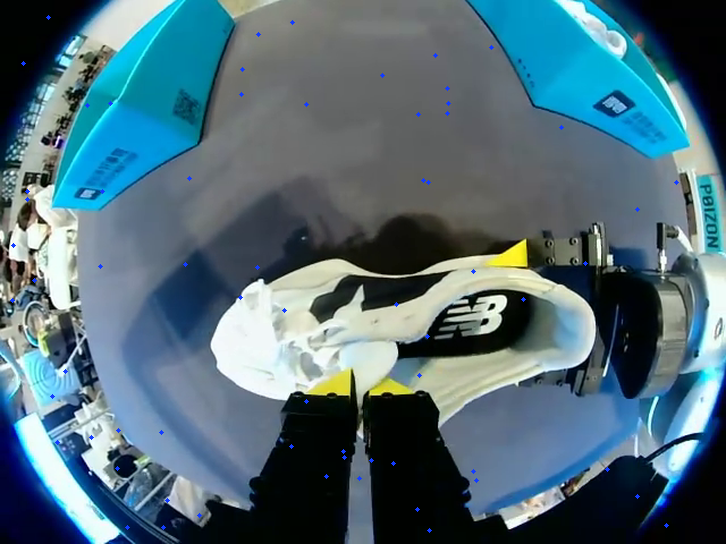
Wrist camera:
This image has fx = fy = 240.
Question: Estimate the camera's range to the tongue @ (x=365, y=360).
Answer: Approximately 106 mm.

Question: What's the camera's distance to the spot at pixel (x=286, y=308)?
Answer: Approximately 143 mm.

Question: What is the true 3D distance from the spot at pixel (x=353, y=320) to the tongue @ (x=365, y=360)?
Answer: Approximately 21 mm.

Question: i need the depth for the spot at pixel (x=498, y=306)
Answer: Approximately 161 mm.

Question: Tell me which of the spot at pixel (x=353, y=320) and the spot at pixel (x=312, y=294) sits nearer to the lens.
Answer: The spot at pixel (x=353, y=320).

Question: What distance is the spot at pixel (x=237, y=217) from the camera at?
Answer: Approximately 218 mm.

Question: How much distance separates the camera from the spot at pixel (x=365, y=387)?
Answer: Approximately 100 mm.

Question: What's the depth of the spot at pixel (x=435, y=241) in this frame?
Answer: Approximately 202 mm.

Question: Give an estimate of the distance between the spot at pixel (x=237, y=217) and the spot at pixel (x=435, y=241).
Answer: Approximately 195 mm.

